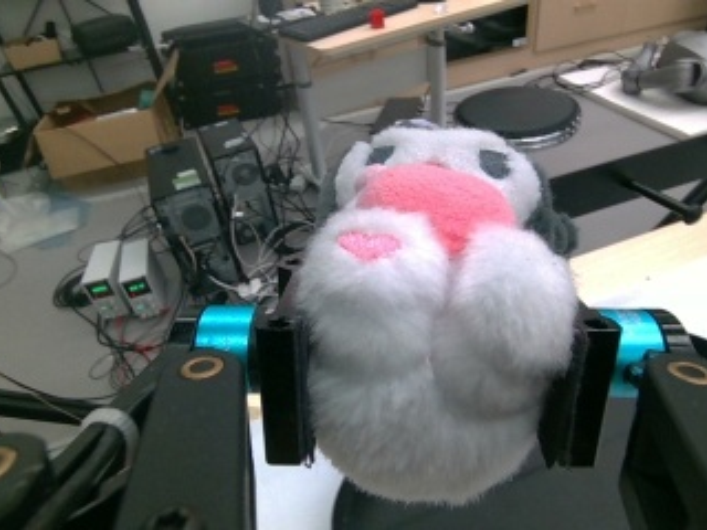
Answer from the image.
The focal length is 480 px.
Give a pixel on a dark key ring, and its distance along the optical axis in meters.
I can't find the dark key ring in this picture.
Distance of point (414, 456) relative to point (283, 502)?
Approx. 0.279 m
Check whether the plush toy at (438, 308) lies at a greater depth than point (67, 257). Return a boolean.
False
